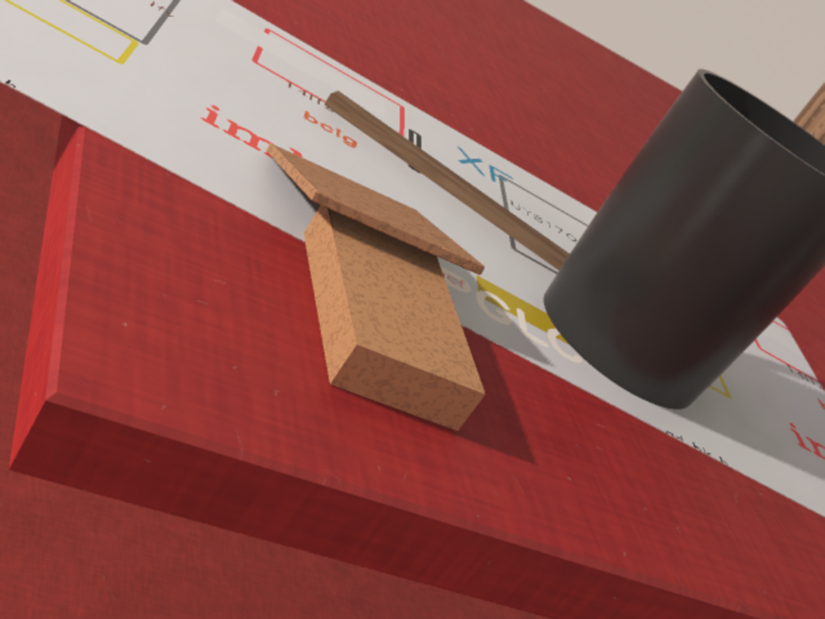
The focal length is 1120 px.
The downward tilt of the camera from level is 25°.
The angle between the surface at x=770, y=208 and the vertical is 1°.
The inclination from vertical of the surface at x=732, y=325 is 3°.
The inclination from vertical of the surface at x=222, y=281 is 90°.
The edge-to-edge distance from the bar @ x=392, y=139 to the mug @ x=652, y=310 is 1.1 centimetres.
